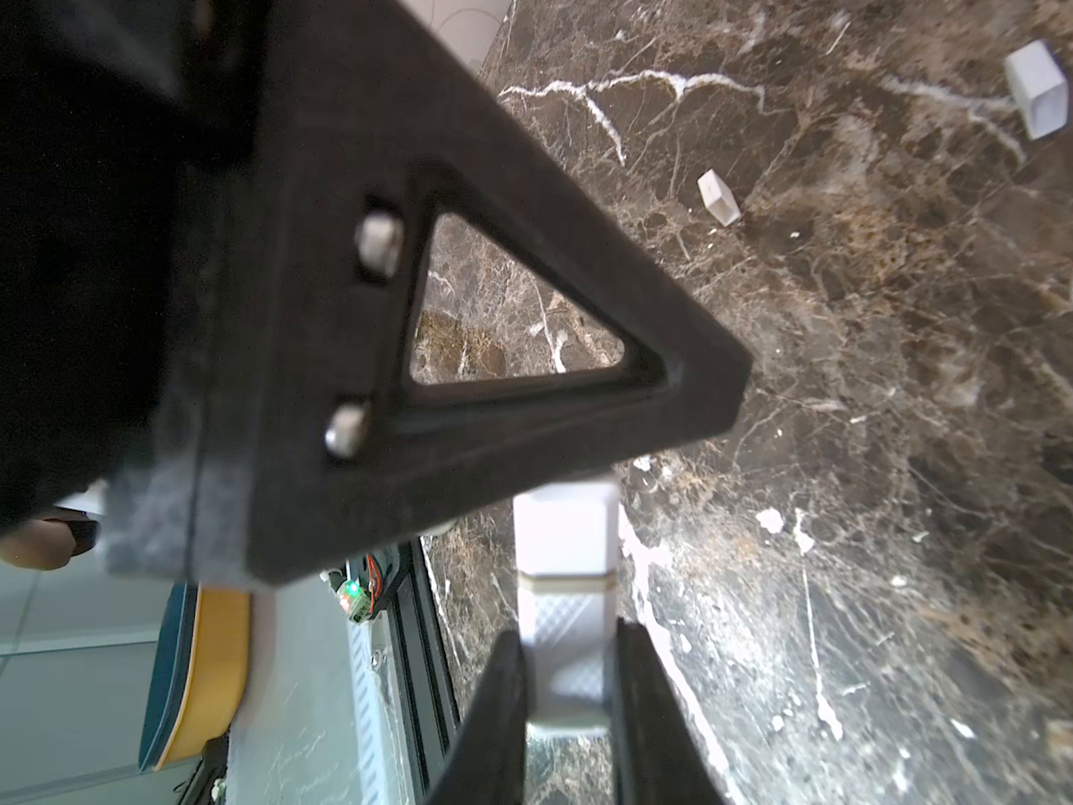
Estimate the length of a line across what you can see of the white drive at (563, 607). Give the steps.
Physical span ≈ 1.8 cm
Opposite edges: (518, 610), (615, 605)
Apparent span = √((615 − 518)² + (610 − 605)²) = 97 px
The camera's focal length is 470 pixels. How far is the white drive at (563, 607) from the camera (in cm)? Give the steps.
Depth = focal length × physical span / apparent span = 470 × 1.8 / 97 = 8.7 cm
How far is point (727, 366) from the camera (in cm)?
8.3
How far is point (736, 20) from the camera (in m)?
0.24
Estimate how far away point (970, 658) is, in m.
0.12
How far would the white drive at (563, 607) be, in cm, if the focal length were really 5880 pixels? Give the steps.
Depth = focal length × physical span / apparent span = 5880 × 1.8 / 97 = 109.1 cm
